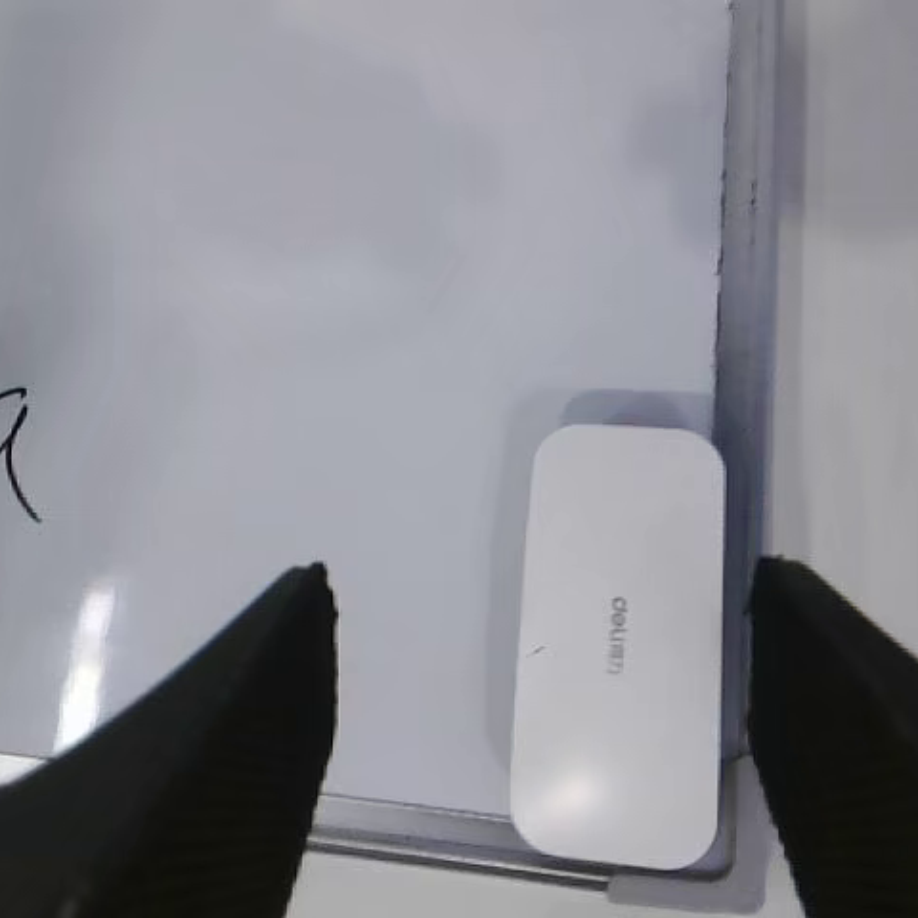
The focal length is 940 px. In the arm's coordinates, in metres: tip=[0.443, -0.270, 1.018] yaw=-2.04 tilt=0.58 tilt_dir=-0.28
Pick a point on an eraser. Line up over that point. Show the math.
Eraser: at (618, 641)
Where the gripper would land: (594, 585)
Gap right in the image ≈ 0.006 m
Gap up in the image ≈ -0.017 m
Image right, in the arm's axes = (cos(yaw), sin(yaw)) = (cos(-2.04), sin(-2.04)) = (-0.452, -0.892)
Image up, in the arm's axes = (-sin(yaw), cos(yaw)) = (0.892, -0.452)
Move = gap right × image right + gap up × image up = 0.006 × (-0.452, -0.892) + (-0.017) × (0.892, -0.452) = (-0.018, 0.002) m
New position = tip + move = (0.443, -0.270) + (-0.018, 0.002) = (0.425, -0.268) m
Distance to move = √((-0.018)² + 0.002²) = 0.018 m
Lined up to begin with (within 0.02 m)? 0.018 < 0.02, so yes
